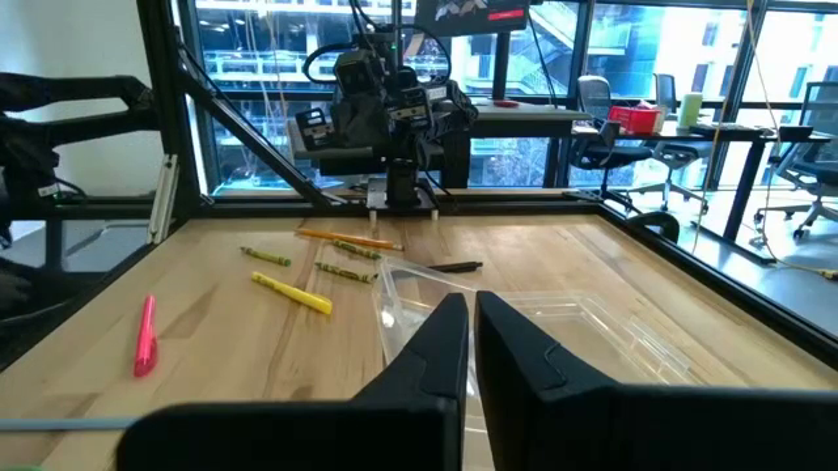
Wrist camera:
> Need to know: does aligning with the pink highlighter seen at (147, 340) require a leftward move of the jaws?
Yes
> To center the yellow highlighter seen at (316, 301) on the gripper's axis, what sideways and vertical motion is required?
13.0 cm to the left, then 16.8 cm down
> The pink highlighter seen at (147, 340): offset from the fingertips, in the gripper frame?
26.5 cm to the left, then 16.5 cm down, then 23.0 cm forward
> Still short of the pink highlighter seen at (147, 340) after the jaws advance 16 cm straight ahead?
Yes
